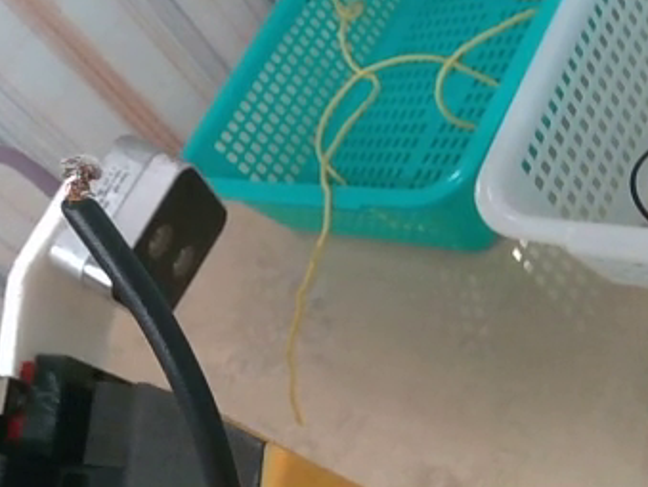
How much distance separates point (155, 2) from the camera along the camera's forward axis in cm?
78.9

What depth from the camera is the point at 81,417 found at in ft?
0.559

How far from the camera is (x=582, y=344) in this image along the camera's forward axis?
1.471 ft

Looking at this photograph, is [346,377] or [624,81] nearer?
[624,81]

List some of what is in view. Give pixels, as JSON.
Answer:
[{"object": "single cable", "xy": [190, 382]}]

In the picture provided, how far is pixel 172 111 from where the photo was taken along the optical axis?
0.822 meters

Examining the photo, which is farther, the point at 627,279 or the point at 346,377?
the point at 346,377

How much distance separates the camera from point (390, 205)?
44.3 centimetres

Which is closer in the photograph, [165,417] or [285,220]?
[165,417]

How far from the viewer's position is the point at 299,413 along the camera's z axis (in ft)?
1.696

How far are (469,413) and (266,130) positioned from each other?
0.300 meters

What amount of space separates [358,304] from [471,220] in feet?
0.377

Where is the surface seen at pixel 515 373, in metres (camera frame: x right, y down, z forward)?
(0.113, 0.078, 0.458)

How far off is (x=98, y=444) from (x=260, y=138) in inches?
19.11

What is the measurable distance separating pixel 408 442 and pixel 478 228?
14.2cm

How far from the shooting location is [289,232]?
2.105 ft

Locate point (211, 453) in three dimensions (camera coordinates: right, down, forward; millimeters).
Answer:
(-12, 22, 77)

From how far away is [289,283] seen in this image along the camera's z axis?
60.5cm
